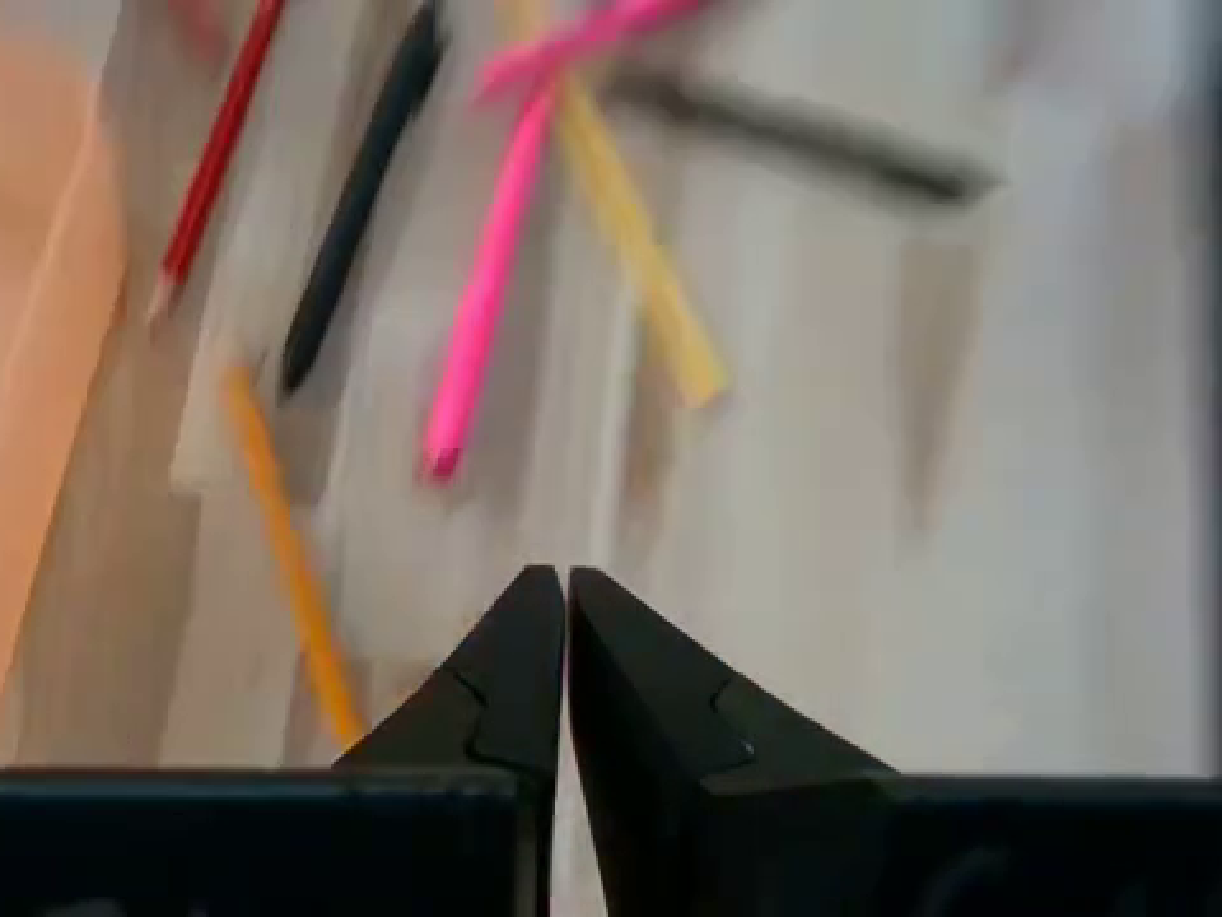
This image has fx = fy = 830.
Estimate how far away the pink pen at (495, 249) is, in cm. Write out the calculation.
Real size ~ 13.4 cm
Edge pixels: (434, 477), (539, 90)
Apparent size = sqrt((539 - 434)**2 + (477 - 90)**2) = 401 px
Distance from the camera = focal length * real size / apparent size = 830 * 13.4 / 401 = 27.7 cm
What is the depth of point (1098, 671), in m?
0.285
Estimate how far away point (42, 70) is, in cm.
24.5
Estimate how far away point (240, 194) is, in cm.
25.1
